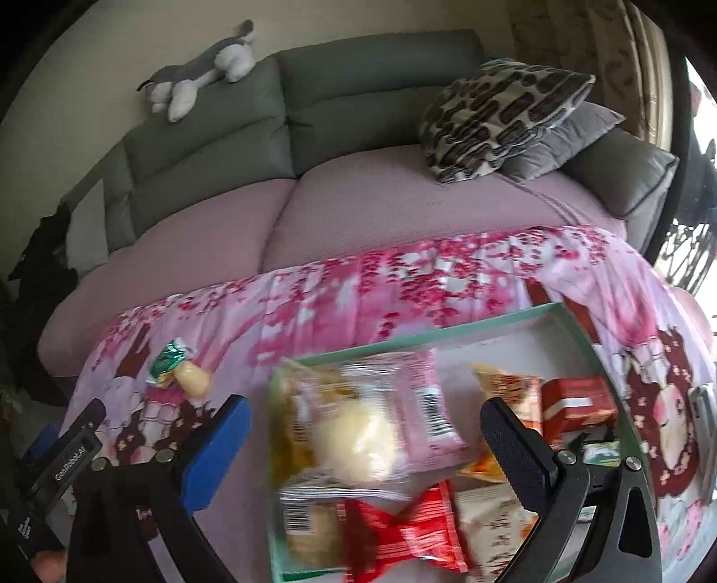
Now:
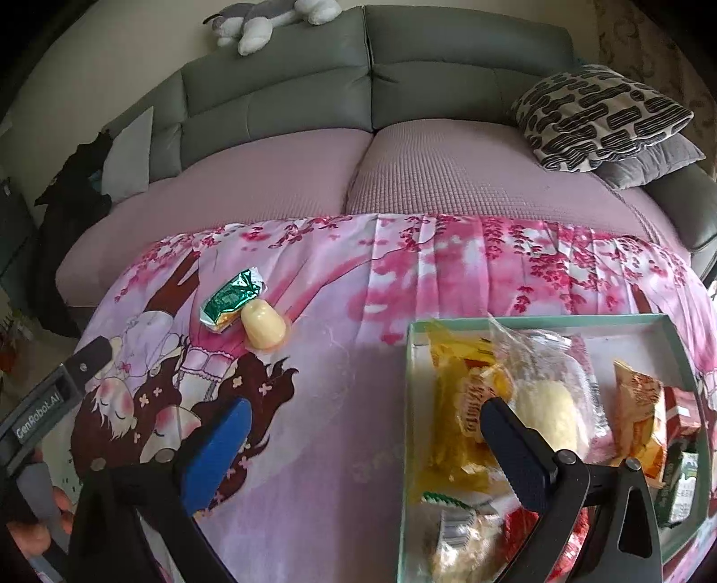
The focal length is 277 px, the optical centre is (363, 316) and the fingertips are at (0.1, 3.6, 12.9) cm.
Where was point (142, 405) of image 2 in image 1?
[121, 449]
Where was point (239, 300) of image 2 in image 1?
[171, 363]
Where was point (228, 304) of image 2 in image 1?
[163, 367]
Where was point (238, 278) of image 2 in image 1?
[167, 347]
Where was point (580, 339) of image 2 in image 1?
[422, 355]
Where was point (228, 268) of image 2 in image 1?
[168, 336]
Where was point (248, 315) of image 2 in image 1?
[178, 374]
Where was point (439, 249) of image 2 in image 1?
[319, 295]
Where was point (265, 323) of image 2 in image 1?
[190, 379]
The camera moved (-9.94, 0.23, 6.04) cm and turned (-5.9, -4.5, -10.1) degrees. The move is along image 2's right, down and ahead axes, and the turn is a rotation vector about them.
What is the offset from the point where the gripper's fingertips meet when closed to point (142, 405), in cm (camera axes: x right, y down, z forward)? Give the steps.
In image 1: (121, 449)
Lens distortion: too large to triangulate
Estimated depth ≈ 20.3 cm
Right of the camera ≈ -22.4 cm
Down from the camera ≈ 9.1 cm
From the fingertips = (right, down, depth) - fingertips = (-22.4, 9.1, 20.3) - (0.1, 3.6, 12.9) = (-22.5, 5.5, 7.4) cm
Between the fingers? no
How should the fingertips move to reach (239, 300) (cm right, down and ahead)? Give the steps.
In image 1: (171, 363)
Lens distortion: too large to triangulate
Estimated depth ≈ 21.8 cm
Right of the camera ≈ -10.5 cm
Down from the camera ≈ -1.3 cm
From the fingertips = (right, down, depth) - fingertips = (-10.5, -1.3, 21.8) - (0.1, 3.6, 12.9) = (-10.6, -4.9, 8.9) cm
Between the fingers? no
